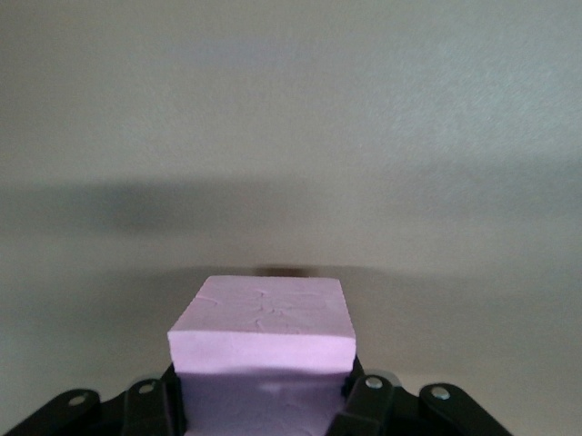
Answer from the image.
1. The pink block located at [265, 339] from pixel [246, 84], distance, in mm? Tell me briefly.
About 134 millimetres.
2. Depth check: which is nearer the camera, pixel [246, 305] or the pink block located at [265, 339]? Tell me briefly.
Looks like the pink block located at [265, 339].
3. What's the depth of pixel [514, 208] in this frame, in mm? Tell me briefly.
Around 188 millimetres.
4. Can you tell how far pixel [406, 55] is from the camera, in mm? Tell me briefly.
Looks like 178 millimetres.
